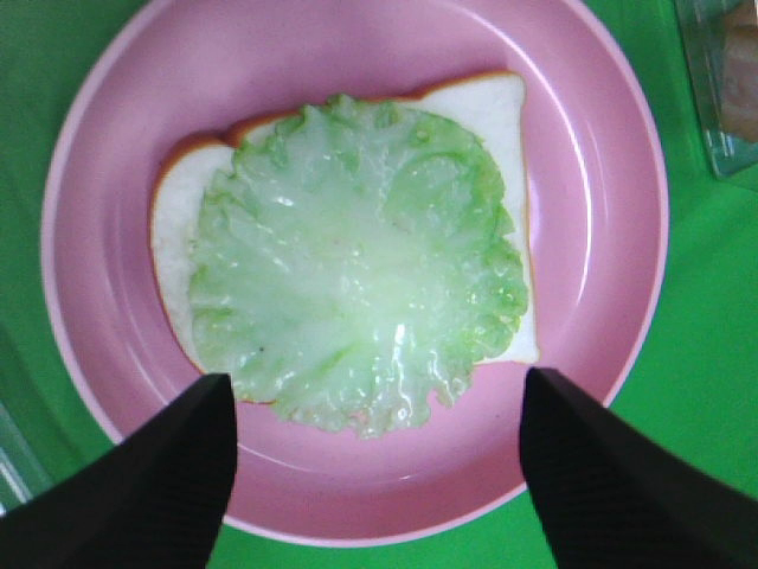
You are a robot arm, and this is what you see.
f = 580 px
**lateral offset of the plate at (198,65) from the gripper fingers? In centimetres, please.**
5.4 to the left

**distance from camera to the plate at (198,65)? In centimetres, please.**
18.2

